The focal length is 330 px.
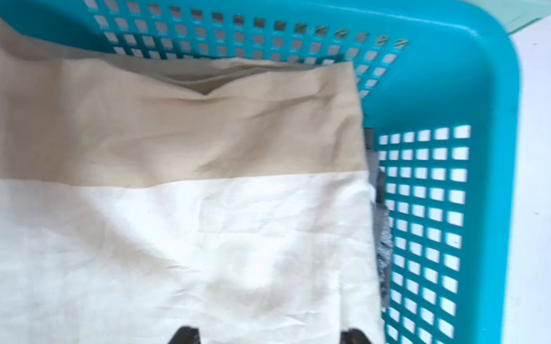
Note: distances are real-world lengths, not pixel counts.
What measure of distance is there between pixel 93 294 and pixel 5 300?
34 millimetres

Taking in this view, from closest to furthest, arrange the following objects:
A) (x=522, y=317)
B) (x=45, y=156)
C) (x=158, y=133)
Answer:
(x=45, y=156), (x=158, y=133), (x=522, y=317)

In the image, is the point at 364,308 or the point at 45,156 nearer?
the point at 45,156

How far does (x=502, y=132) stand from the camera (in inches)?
6.11

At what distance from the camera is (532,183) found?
0.889 feet

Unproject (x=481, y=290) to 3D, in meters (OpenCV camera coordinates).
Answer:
(0.095, 0.051, 0.155)

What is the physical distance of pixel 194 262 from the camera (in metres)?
0.181

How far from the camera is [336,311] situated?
0.172 m

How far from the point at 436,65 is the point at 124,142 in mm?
166

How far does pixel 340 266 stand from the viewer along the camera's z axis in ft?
0.569

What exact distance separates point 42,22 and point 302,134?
144mm

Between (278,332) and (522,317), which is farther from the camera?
(522,317)

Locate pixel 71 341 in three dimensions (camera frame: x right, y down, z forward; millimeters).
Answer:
(-94, 73, 150)

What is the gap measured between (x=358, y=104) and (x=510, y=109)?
0.070 meters

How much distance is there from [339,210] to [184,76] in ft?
0.363

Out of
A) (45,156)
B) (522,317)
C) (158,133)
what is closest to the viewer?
(45,156)

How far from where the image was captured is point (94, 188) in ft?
0.519

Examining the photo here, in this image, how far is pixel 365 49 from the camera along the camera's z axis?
0.574 ft

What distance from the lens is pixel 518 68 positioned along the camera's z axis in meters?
0.156

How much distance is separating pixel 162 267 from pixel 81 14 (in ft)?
0.427

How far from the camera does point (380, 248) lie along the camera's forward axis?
0.691ft

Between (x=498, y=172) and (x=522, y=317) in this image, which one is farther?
(x=522, y=317)

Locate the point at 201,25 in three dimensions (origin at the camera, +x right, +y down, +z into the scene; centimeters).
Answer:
(-3.8, -7.1, 16.6)
